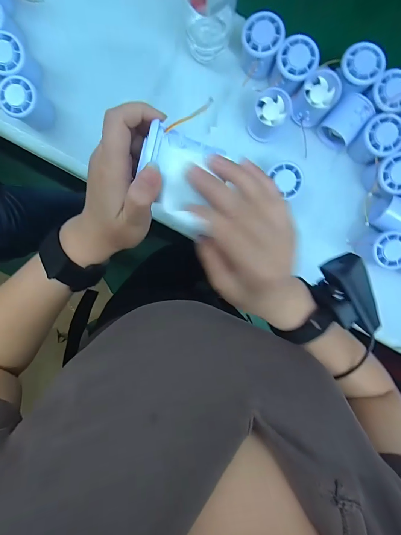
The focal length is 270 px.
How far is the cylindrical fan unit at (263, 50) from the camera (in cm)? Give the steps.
Opposite edges: (274, 13), (247, 75)
True size ≈ 9.8 cm
Size in the image = √((274 − 247)² + (75 − 13)²) = 68 px
Depth = focal length × true size ÷ size in the image = 270 × 9.8 ÷ 68 = 38.9 cm
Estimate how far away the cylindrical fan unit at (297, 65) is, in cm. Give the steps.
Opposite edges: (309, 37), (282, 89)
True size ≈ 8.5 cm
Size in the image = √((309 − 282)² + (89 − 37)²) = 59 px
Depth = focal length × true size ÷ size in the image = 270 × 8.5 ÷ 59 = 38.9 cm
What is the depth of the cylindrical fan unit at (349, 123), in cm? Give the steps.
Opposite edges: (365, 96), (326, 144)
True size ≈ 9.3 cm
Size in the image = √((365 − 326)² + (144 − 96)²) = 62 px
Depth = focal length × true size ÷ size in the image = 270 × 9.3 ÷ 62 = 40.5 cm
